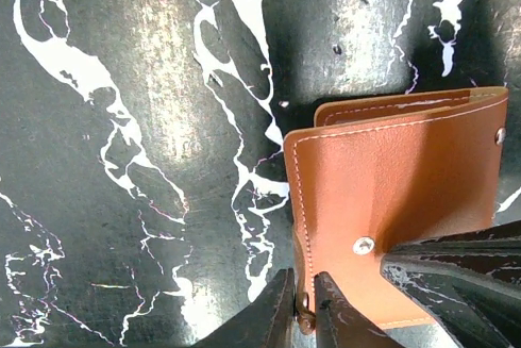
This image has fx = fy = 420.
[request] Advance the TCP 40 mm along its approach direction: would it remain short of the brown card holder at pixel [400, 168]? Answer yes or no.
[reply] no
[request] Side of the brown card holder with respect to the end effector: left or right?
[reply] right
